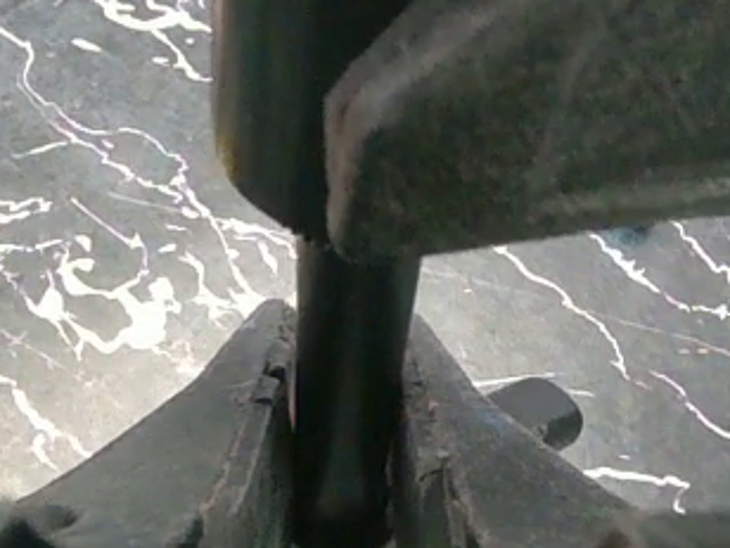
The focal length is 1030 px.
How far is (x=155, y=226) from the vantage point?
33.5cm

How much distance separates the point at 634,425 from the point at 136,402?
0.495ft

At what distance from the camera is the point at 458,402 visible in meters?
0.107

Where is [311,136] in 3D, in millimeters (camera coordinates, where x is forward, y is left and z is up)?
(75, 4, 10)

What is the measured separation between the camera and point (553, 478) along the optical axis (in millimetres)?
87

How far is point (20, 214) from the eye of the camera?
1.084 ft

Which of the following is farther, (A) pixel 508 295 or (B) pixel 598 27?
(A) pixel 508 295

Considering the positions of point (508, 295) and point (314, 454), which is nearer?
point (314, 454)

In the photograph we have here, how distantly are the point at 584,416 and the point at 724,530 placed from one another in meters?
0.293

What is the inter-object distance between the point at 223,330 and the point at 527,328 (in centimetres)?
9.7

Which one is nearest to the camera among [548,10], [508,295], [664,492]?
[548,10]

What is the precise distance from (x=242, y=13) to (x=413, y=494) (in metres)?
0.054

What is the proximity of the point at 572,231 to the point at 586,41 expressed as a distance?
0.054 ft

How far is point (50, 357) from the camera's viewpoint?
0.307 metres

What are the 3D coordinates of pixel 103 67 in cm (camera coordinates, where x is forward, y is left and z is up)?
(36.6, 9.5, 7.5)

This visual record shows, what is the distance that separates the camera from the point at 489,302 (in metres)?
0.336

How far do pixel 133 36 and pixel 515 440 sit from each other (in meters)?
0.313

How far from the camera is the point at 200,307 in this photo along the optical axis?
1.057 feet

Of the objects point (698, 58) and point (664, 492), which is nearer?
point (698, 58)

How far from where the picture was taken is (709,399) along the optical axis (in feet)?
1.073

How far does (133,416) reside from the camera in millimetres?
301

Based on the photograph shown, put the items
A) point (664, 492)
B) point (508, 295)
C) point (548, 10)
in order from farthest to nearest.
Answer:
point (508, 295) → point (664, 492) → point (548, 10)

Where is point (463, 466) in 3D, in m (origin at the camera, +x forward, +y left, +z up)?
(0.090, -0.008, -0.016)
